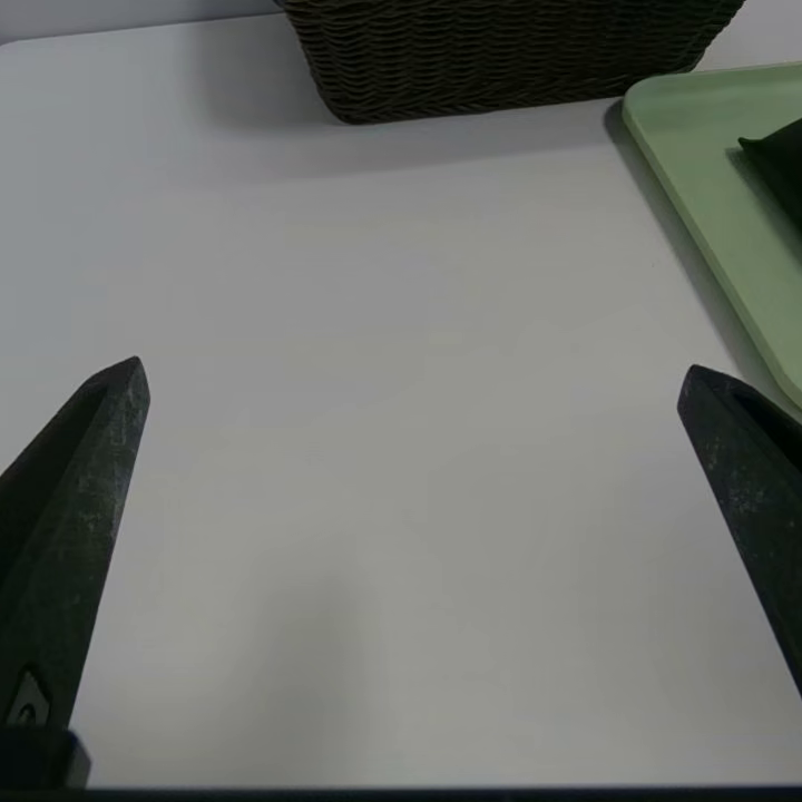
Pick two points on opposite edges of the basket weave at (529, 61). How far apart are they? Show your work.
True span ≈ 23.7 cm
Endpoints: (307, 61), (697, 61)
Apparent span = 697 - 307 = 390 px
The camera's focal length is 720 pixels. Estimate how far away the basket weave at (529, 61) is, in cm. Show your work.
Distance = focal length × true span / apparent span = 720 × 23.7 / 390 = 43.8 cm
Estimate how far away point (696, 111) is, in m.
0.430
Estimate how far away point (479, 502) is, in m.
0.282
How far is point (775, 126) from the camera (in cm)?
41.6
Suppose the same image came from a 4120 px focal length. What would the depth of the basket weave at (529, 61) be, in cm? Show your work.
Distance = focal length × true span / apparent span = 4120 × 23.7 / 390 = 250.4 cm
